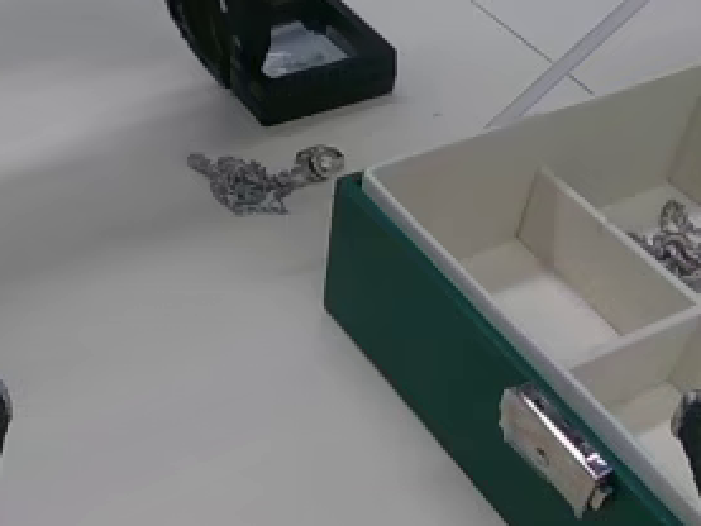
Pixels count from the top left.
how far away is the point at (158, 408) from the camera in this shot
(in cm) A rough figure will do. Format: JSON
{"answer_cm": 31}
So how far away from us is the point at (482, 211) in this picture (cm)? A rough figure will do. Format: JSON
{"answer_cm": 36}
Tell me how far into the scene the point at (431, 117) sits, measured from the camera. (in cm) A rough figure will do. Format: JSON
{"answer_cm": 45}
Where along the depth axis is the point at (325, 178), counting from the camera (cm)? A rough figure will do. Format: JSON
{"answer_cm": 41}
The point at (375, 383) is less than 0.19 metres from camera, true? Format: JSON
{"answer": false}
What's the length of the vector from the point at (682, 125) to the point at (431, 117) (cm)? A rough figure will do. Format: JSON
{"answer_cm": 11}
